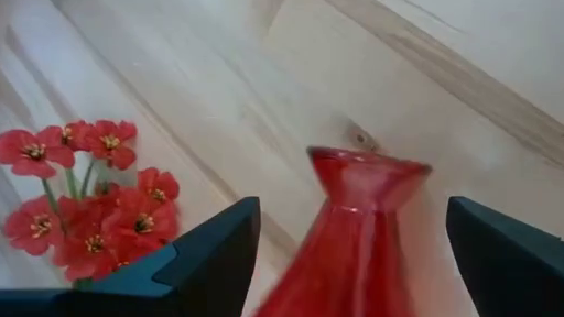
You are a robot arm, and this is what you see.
left or right for the green flower stem located at (72, 186)
=> left
Let me know the depth of the green flower stem located at (72, 186).
=> approx. 10.7 inches
